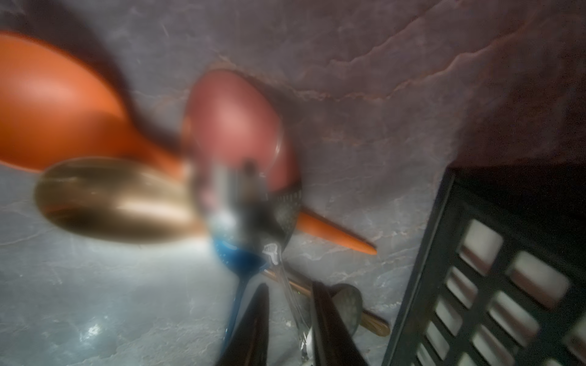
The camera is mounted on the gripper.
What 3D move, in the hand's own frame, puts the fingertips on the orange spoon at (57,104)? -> Left: 8.3 centimetres, up: 7.8 centimetres and forward: 1.3 centimetres.
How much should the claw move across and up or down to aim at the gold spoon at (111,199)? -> Left: 7.1 centimetres and up: 4.5 centimetres.
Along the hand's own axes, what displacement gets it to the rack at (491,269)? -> Right: 8.9 centimetres, up: 1.4 centimetres and forward: 0.3 centimetres.
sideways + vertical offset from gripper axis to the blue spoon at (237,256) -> Left: 2.5 centimetres and up: 1.5 centimetres.
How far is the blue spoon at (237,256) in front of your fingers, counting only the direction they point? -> Roughly 0.8 centimetres.
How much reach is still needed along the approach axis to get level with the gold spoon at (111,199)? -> Roughly 0.6 centimetres.
